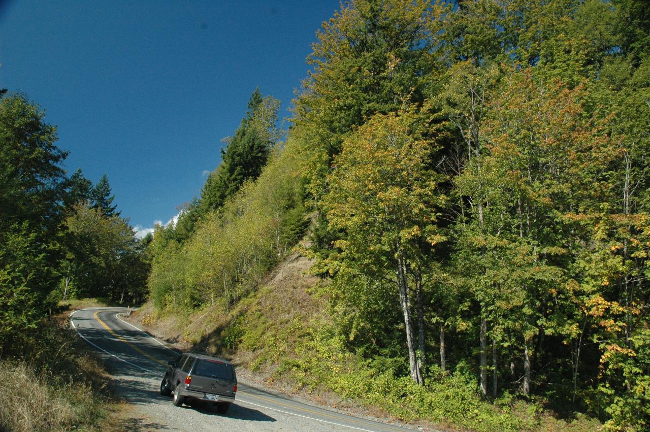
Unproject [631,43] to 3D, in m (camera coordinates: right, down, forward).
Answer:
(22.79, -12.80, 27.09)

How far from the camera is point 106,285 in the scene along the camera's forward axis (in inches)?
2803

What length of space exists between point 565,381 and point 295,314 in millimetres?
14817

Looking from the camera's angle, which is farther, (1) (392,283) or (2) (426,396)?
(1) (392,283)

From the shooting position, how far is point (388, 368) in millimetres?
16328

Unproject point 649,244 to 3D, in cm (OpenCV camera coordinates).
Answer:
(1012, 90, 1137)

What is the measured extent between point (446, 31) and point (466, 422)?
2667 cm

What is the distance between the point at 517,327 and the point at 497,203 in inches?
194

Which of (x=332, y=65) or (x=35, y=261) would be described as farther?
(x=332, y=65)

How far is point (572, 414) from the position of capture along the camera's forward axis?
540 inches

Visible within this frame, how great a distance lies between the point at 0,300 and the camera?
364 inches

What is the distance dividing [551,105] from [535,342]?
33.3ft

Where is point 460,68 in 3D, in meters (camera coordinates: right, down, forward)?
(6.87, -7.50, 18.48)

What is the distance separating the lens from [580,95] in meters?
16.3

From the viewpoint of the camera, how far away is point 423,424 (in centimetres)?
1352

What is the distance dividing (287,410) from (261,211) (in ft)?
78.2

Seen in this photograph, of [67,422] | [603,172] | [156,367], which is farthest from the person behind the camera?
[156,367]

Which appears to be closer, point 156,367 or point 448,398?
point 448,398

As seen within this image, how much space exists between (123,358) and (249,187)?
85.9ft

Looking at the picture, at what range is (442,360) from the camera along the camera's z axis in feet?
52.0

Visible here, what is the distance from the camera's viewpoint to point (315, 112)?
28734mm

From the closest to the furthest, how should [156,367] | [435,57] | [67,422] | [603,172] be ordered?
[67,422]
[603,172]
[156,367]
[435,57]

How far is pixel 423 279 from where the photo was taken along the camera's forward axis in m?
16.7
